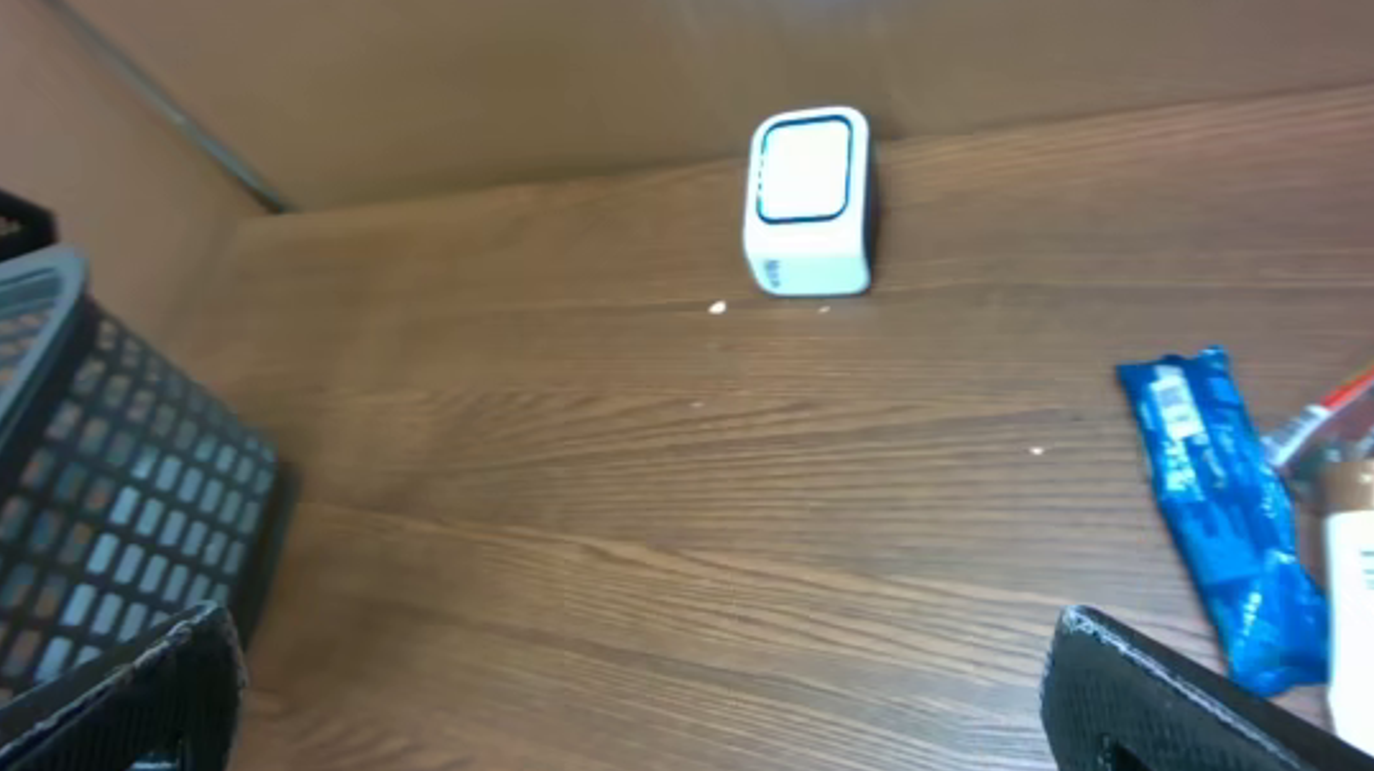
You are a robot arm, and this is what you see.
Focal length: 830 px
max dimension of the blue packet ... 0.181 m
straight-line distance the blue packet at (1216, 486) to the grey basket at (60, 494) ... 0.713 m
measured depth of the blue packet ... 0.437 m
